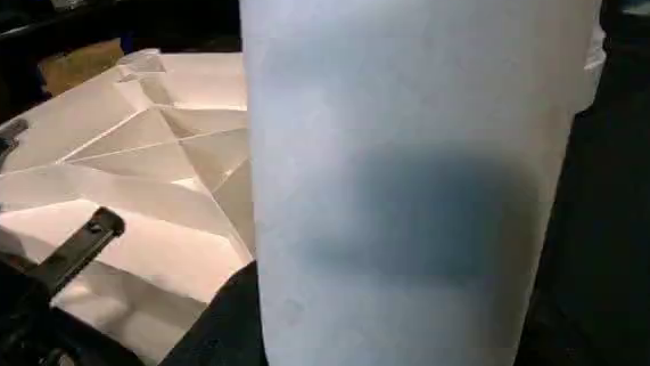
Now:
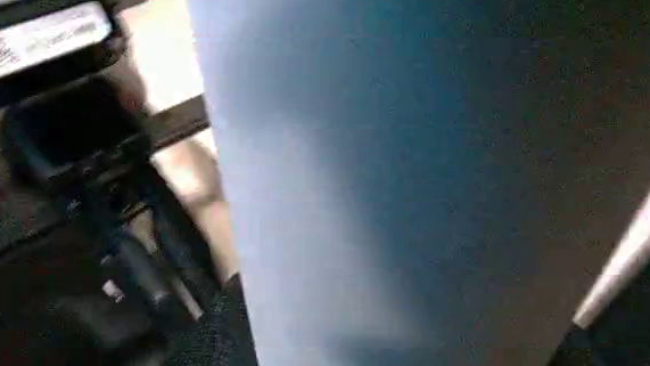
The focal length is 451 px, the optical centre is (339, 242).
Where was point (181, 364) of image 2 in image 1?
on the gripper
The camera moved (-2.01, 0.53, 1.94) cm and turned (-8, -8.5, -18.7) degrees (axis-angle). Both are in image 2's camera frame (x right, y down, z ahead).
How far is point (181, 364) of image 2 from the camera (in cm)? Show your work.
Same point in image 1: it moves with the camera, so can't triangulate
Depth by eye ≈ 7.1 cm
